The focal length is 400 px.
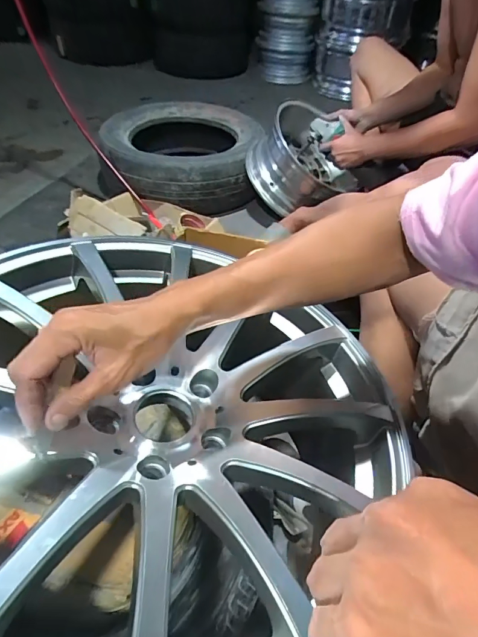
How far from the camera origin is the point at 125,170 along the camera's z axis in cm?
123.7

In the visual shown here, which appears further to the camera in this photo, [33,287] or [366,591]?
[33,287]

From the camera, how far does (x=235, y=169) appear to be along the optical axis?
1.23m

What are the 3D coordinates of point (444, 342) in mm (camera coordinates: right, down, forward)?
(249, 30, 469)

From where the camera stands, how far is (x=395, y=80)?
1.19 metres

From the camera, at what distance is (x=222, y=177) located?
1228 mm

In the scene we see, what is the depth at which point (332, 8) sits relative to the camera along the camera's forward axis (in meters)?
1.93

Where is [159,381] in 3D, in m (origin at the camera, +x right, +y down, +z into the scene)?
(-0.086, 0.069, 0.431)

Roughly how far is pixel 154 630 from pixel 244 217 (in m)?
1.15

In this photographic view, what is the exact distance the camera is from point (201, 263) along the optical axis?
1.816 ft

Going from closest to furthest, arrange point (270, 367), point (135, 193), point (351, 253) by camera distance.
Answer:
point (351, 253) → point (270, 367) → point (135, 193)

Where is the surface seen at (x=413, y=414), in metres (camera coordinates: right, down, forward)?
(0.239, 0.131, 0.526)

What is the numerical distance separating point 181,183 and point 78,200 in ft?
0.99

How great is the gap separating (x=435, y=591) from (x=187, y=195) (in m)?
1.22

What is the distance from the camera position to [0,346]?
0.43m

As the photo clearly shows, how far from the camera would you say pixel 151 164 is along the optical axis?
119.2cm

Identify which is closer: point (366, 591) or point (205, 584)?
point (366, 591)

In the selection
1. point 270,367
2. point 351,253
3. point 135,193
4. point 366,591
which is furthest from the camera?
point 135,193

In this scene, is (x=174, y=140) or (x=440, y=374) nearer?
(x=440, y=374)

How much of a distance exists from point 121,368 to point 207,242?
2.301 ft

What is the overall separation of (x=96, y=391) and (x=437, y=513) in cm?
25.8

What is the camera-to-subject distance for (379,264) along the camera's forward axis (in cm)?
36.3

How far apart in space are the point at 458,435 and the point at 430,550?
378mm
